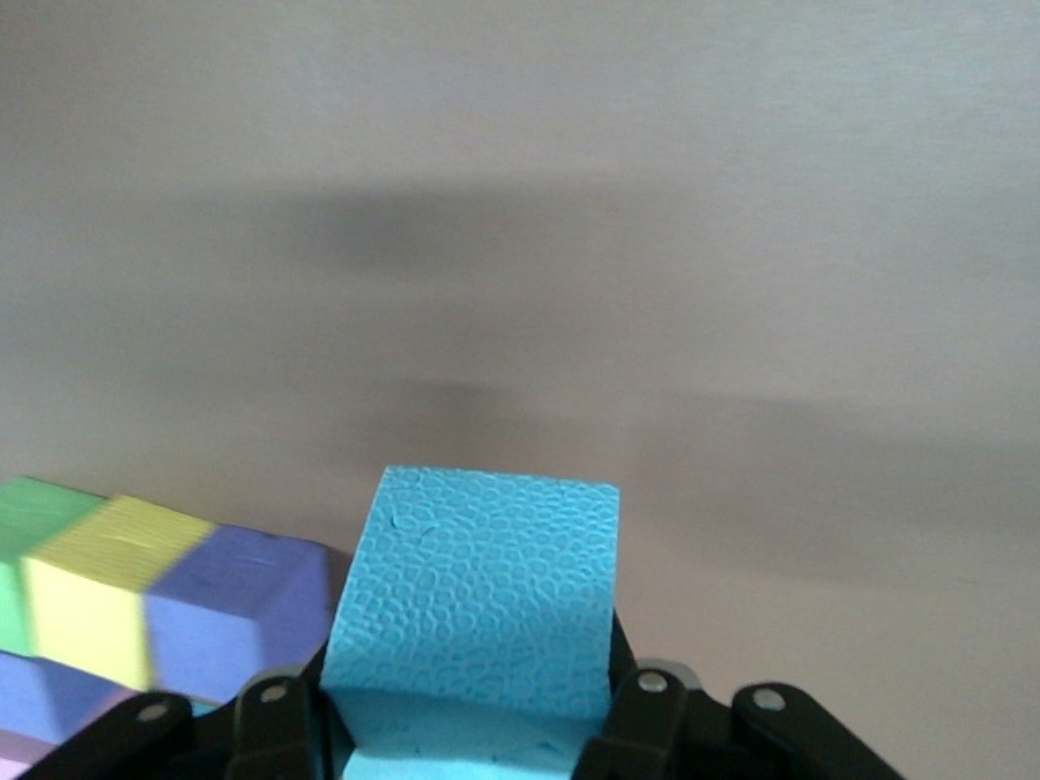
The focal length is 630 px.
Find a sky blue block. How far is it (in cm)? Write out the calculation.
Location: (472, 637)
Edges: (338, 608), (609, 626)
Size in pixels = √((609 − 338)² + (626 − 608)²) = 272 px
Physical size ≈ 5.4 cm
Distance = focal length × physical size ÷ size in pixels = 630 × 5.4 ÷ 272 = 12.5 cm
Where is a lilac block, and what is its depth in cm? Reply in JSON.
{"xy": [244, 608], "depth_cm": 28.0}
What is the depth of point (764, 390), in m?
0.249
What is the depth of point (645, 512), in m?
0.280
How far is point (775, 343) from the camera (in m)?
0.241
